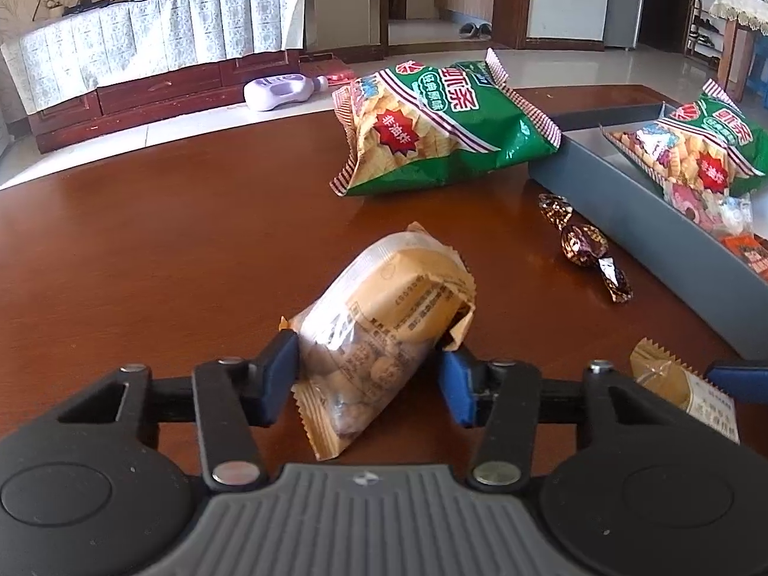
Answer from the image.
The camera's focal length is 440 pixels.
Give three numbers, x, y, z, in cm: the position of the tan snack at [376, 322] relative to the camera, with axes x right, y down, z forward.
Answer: (0.2, 2.4, 12.1)
